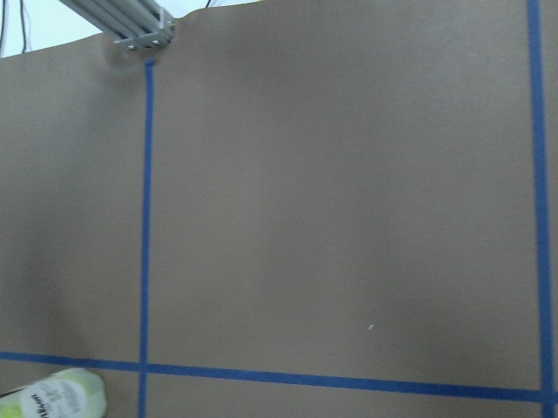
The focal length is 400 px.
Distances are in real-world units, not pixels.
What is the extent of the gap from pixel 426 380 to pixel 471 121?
0.241m

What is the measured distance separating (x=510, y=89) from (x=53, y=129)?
20.67 inches

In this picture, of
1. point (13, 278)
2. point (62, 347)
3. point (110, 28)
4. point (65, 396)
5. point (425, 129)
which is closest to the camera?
point (425, 129)

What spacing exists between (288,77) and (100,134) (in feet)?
0.801

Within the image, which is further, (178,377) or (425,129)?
(178,377)

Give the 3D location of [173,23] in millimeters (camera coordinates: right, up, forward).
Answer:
(-123, 214, 468)

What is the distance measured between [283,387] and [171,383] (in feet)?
0.421

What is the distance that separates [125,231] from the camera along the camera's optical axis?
47.4 cm

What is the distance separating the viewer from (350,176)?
0.400m

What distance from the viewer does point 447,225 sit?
0.371m

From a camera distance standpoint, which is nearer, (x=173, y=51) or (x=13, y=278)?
(x=173, y=51)

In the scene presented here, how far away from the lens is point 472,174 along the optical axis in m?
0.368

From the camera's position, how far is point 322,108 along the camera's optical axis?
0.414 m

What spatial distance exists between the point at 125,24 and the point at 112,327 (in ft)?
1.122

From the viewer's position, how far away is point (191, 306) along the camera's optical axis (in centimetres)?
44.1

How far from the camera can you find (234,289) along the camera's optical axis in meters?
0.428

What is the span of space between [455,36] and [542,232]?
0.197 meters

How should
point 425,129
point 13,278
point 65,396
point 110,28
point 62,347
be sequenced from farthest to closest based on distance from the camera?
point 13,278 > point 62,347 > point 110,28 > point 65,396 > point 425,129

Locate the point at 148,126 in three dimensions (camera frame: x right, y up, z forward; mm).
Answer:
(-154, 96, 475)

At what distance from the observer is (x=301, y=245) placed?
0.410 metres

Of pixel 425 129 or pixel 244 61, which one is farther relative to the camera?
pixel 244 61

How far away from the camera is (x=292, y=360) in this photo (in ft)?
1.323

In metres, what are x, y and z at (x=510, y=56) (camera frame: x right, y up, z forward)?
(0.211, 0.138, 0.365)
